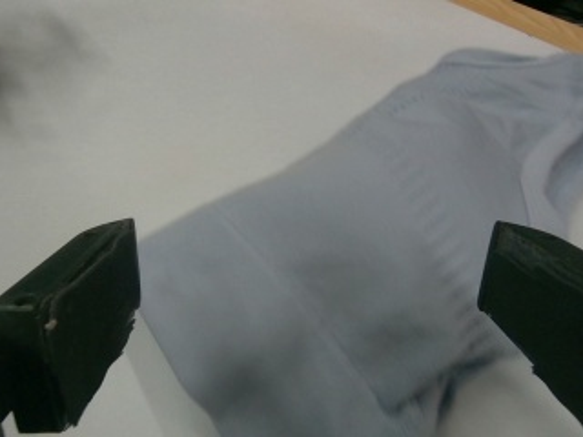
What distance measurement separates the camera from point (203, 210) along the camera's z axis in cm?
20.3

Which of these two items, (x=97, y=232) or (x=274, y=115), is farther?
(x=274, y=115)

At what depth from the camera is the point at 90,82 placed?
32.1 centimetres

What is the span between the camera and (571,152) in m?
0.265

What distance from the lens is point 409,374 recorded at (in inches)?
6.54

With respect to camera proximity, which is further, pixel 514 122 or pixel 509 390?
pixel 514 122

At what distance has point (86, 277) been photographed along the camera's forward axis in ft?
0.221

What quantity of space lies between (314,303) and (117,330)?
11.6 centimetres

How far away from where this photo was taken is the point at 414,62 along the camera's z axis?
341mm

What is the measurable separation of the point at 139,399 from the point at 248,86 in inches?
9.44

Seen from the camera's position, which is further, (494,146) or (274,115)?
(274,115)

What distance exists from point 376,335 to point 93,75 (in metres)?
0.309

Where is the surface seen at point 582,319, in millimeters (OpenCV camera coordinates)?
(47, 17, 67)

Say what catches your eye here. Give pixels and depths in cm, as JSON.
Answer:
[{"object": "cloth", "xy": [394, 274], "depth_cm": 19.2}]

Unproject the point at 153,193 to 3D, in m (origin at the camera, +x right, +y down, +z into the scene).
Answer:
(-0.087, -0.015, 0.245)

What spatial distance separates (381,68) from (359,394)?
0.878ft

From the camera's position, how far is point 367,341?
17.3 centimetres

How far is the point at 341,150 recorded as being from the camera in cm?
24.1
